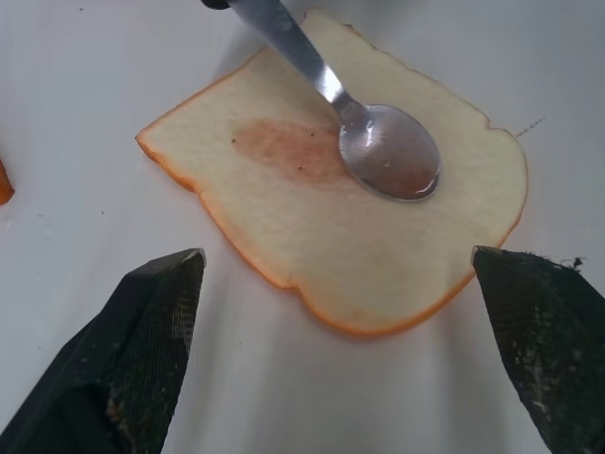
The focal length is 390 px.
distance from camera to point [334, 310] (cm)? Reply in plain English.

Around 12.8 cm.

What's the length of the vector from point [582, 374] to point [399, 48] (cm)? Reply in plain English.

I'd say 16.5 cm.

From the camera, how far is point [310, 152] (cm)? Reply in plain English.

Depth: 15.3 cm.

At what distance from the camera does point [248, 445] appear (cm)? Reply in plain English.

11.7 cm or so.

